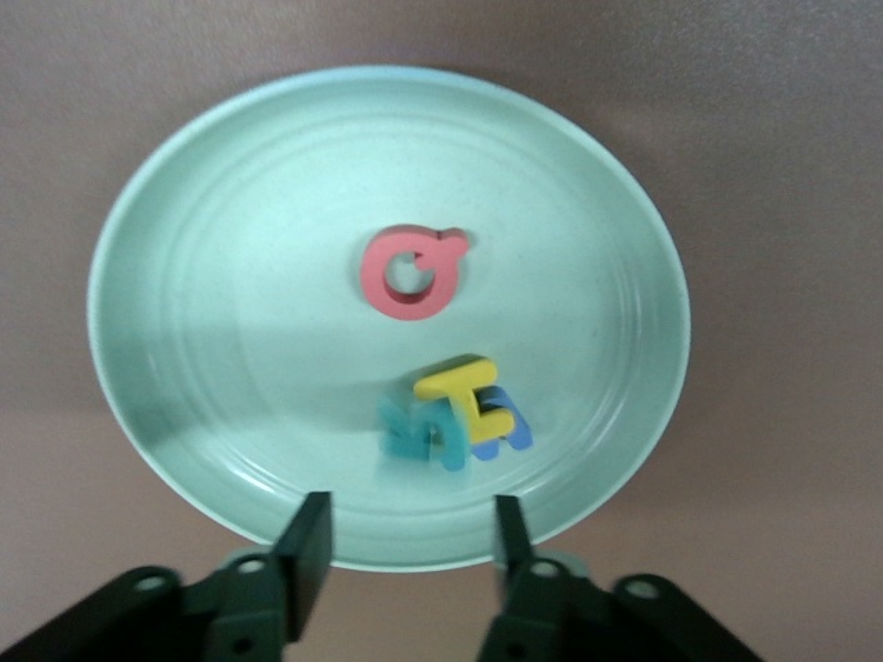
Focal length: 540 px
Measure the width of the pale green plate from the image.
(A) 19.0 cm
(B) 10.4 cm
A
please estimate depth for the pale green plate
(A) 119.3 cm
(B) 66.2 cm
(C) 20.4 cm
(D) 36.8 cm
C
